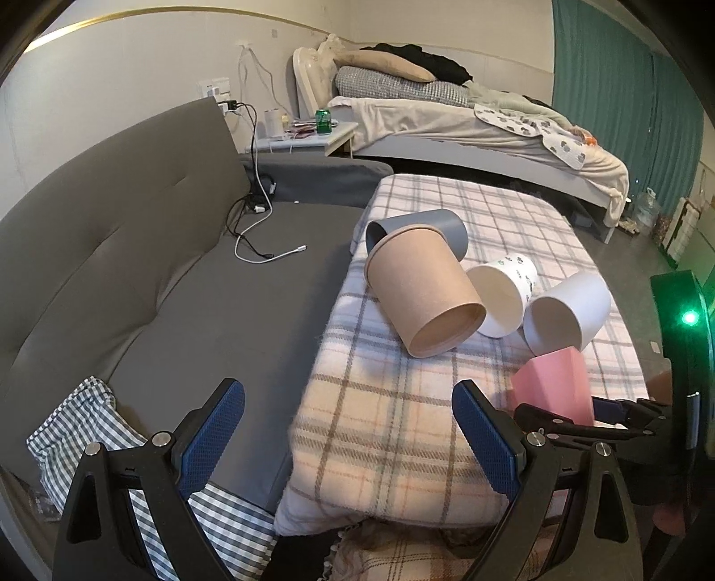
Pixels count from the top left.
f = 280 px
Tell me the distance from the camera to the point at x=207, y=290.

The distance from the camera to the point at x=207, y=290 is 24.5 inches.

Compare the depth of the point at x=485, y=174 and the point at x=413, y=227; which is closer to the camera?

Comparing how far the point at x=485, y=174 and the point at x=413, y=227 are from the camera, the nearer is the point at x=413, y=227.

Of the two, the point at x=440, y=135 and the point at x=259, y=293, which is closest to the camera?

From the camera's viewpoint, the closer of the point at x=440, y=135 and the point at x=259, y=293 is the point at x=259, y=293.

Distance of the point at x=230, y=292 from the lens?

The range from the camera to the point at x=230, y=292 is 24.1 inches.

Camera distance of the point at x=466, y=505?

In this image, the depth of the point at x=466, y=505 is roughly 5.7 inches.

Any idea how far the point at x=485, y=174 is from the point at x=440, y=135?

As the crow flies, the point at x=485, y=174 to the point at x=440, y=135 is 19.8 inches.

